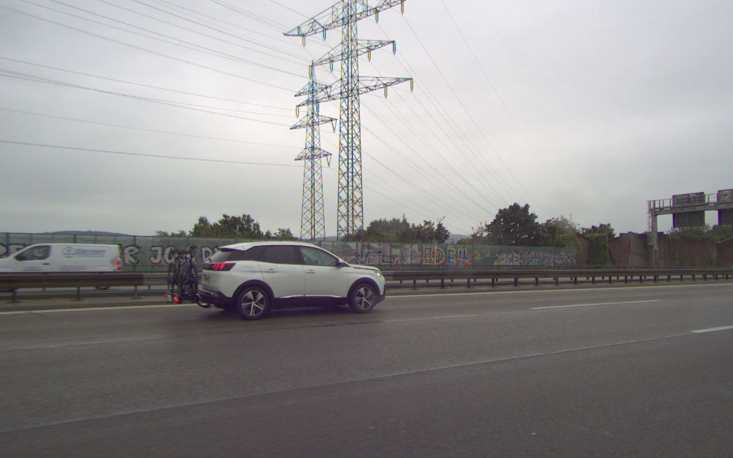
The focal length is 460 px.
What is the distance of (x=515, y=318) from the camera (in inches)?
398

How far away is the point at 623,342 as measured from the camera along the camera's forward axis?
7731 millimetres

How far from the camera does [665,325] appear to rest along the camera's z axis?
9561 millimetres

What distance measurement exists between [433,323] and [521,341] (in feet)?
6.07

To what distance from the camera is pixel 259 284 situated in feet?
30.5

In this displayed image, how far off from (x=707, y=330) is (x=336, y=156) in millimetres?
59659

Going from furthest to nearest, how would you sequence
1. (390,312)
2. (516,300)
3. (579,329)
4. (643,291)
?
(643,291) > (516,300) > (390,312) > (579,329)

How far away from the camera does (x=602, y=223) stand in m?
70.6

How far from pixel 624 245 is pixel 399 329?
63141mm

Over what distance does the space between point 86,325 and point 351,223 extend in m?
57.1

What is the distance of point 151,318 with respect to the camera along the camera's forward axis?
8216mm

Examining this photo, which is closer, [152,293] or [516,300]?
[152,293]

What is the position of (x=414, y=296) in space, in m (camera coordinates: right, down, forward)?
(1.45, 1.99, 13.95)

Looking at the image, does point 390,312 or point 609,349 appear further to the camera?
point 390,312

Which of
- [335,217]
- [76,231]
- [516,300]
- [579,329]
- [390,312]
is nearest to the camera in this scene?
[579,329]

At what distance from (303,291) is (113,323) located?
147 inches

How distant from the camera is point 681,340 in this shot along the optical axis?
809cm

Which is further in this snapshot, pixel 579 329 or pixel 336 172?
pixel 336 172

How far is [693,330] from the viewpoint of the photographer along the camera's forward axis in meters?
9.32

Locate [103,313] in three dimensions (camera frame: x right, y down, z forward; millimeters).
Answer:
(-4623, 1419, 7739)

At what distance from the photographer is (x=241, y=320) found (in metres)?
8.98

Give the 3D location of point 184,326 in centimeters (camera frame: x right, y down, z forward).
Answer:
(-340, 174, 825)

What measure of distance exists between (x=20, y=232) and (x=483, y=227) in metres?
47.3
